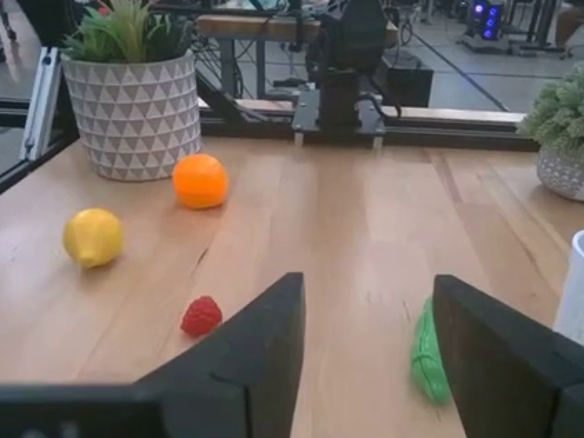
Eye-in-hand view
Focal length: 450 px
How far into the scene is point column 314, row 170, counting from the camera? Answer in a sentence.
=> I'd say 54.5 centimeters.
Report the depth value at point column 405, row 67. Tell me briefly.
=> 232.3 centimeters.
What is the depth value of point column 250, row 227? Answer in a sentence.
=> It's 42.9 centimeters away.
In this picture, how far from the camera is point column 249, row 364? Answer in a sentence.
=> It's roughly 6.4 centimeters from the lens.
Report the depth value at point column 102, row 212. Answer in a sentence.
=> Its depth is about 36.8 centimeters.
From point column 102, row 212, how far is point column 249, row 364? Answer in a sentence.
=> The distance is about 33.7 centimeters.
